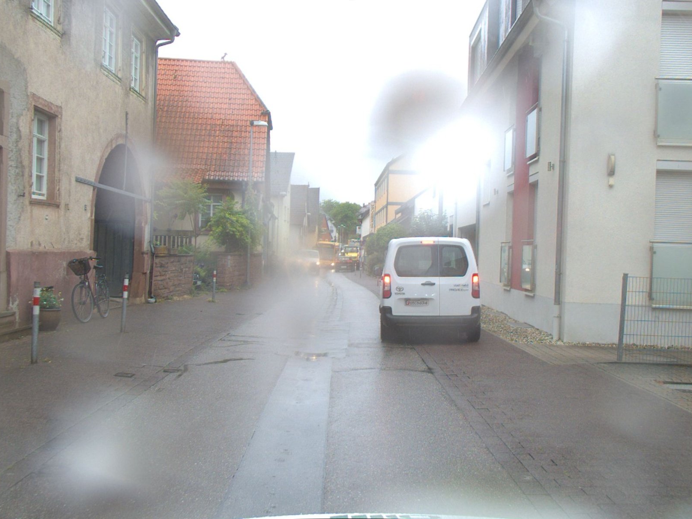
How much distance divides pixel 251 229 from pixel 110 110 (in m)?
12.8

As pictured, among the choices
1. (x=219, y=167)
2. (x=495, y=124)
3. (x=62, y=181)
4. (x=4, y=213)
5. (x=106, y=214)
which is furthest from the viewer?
(x=219, y=167)

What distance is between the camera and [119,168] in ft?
60.5

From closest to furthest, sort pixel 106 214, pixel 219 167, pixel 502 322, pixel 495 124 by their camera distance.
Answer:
1. pixel 502 322
2. pixel 106 214
3. pixel 495 124
4. pixel 219 167

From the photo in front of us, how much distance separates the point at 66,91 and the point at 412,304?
7370 mm

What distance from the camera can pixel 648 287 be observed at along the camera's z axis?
1284 centimetres

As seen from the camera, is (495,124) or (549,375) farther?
(495,124)

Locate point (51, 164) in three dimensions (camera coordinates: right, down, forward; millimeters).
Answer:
(-5333, -1634, 12643)

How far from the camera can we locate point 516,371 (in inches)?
354

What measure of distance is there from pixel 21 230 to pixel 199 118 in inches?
813

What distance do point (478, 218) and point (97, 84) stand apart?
13042 millimetres

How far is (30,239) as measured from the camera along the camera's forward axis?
11419mm

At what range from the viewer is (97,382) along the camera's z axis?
300 inches

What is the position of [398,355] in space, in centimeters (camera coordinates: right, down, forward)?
(86, 150, 1138)

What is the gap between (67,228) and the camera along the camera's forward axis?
13.1 m

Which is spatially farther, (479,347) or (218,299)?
(218,299)

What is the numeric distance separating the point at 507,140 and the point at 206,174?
14283 mm

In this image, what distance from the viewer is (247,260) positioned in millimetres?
28048

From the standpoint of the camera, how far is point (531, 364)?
9645 mm

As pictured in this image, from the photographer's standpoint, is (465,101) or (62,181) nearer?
(62,181)

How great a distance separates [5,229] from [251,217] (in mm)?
17201

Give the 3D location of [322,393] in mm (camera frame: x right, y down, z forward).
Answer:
(-251, 1396, 7626)

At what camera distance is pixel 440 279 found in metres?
11.9
